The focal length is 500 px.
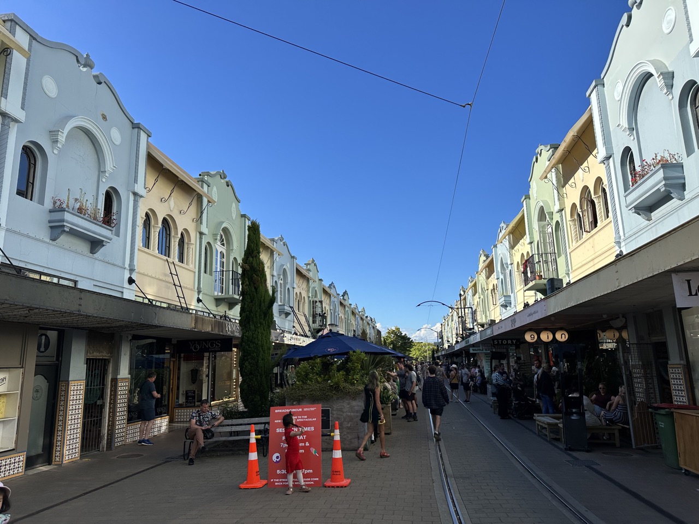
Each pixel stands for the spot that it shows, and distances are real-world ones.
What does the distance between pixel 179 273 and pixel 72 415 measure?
649cm

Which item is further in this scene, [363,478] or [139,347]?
[139,347]

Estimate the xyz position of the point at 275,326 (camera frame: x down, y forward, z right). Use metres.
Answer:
(2.98, 23.30, -3.44)

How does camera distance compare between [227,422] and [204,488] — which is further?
[227,422]

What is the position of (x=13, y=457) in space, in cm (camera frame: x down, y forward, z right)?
(363, 933, -624)

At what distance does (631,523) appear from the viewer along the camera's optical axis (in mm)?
5645

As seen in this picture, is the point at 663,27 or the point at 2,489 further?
the point at 663,27

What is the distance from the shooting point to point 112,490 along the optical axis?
317 inches

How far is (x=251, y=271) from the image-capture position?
12734 mm

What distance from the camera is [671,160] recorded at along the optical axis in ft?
34.9

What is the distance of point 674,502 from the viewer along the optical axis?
20.9 feet

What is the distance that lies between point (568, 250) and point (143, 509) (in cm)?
1626

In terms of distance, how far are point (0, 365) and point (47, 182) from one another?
4.12 m

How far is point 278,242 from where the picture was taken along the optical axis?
30453 millimetres

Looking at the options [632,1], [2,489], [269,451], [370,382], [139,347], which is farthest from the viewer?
[139,347]

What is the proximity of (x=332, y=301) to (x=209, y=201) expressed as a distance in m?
33.7

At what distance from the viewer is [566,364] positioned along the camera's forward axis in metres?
17.5

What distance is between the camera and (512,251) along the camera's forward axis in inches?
1097

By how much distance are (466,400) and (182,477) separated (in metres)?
15.4

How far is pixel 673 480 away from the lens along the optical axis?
24.6ft

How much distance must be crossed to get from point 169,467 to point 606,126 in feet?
44.9

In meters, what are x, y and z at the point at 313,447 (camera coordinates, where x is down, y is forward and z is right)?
(2.79, 7.55, -0.55)

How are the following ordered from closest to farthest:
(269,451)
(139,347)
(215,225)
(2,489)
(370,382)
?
1. (2,489)
2. (269,451)
3. (370,382)
4. (139,347)
5. (215,225)
